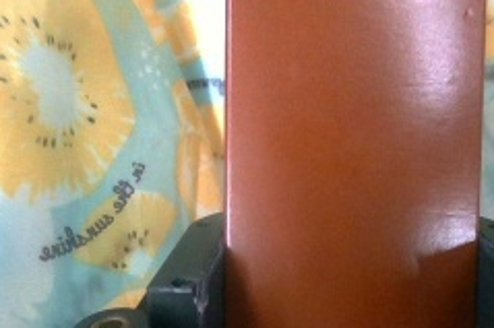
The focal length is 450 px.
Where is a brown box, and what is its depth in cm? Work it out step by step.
Pixel: (354, 184)
Edge pixels: (227, 207), (477, 208)
Apparent span = sqrt((477 - 227)**2 + (208 - 207)**2) = 250 px
Physical span ~ 4.5 cm
Distance = focal length * physical span / apparent span = 450 * 4.5 / 250 = 8.1 cm
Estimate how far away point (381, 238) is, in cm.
8.0
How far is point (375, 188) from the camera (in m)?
0.079
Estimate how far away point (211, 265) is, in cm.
7.4
